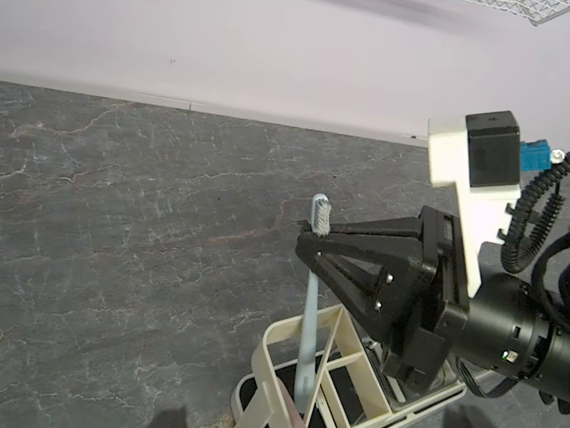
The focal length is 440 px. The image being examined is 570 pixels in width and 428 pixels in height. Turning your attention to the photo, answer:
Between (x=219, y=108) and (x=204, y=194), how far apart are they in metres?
0.16

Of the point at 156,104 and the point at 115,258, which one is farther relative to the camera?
the point at 156,104

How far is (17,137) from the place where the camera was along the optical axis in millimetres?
486

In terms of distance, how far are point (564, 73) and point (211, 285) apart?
62.2 centimetres

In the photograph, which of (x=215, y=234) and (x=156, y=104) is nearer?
(x=215, y=234)

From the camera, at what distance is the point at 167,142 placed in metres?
0.54

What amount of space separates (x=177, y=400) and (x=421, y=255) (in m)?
0.24

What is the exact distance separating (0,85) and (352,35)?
1.409 feet

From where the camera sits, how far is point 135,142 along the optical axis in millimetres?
529

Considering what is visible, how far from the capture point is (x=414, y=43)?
59.7cm

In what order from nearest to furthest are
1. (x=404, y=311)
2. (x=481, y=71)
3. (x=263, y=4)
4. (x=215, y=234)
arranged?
(x=404, y=311) → (x=215, y=234) → (x=263, y=4) → (x=481, y=71)

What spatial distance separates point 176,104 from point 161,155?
3.63 inches

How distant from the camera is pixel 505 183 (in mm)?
230

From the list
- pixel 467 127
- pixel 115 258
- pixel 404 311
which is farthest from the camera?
pixel 115 258

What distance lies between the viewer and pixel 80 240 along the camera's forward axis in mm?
439

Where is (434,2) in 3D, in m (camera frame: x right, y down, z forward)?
(0.198, -0.260, 0.556)

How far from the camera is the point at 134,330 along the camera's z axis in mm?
405

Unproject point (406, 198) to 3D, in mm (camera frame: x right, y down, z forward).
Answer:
(171, -21, 608)

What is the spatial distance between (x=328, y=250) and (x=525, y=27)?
0.52 metres

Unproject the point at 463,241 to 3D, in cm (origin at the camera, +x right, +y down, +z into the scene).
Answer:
(10.3, 1.4, 24.8)

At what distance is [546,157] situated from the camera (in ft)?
0.72

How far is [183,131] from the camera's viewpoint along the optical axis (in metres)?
0.56

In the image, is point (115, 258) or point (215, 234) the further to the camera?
point (215, 234)
